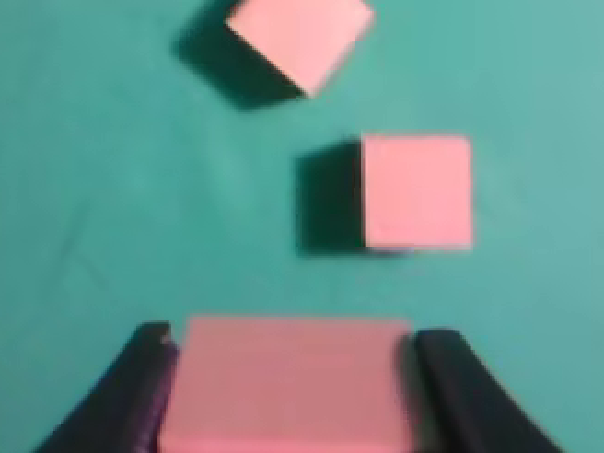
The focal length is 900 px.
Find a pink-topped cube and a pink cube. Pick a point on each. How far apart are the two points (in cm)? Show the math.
Pink-topped cube: pixel (302, 19), depth ≈ 25.6 cm
Pink cube: pixel (417, 177), depth ≈ 26.0 cm
Difference across the image ≈ 5.6 cm
Depth difference = 26.0 − 25.6 = 0.4 cm
Straight-line distance = √(difference across the image² + depth difference²) = √(5.6² + 0.4²) = 5.6 cm
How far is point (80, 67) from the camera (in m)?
0.284
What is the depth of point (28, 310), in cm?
28.3
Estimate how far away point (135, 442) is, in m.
0.089
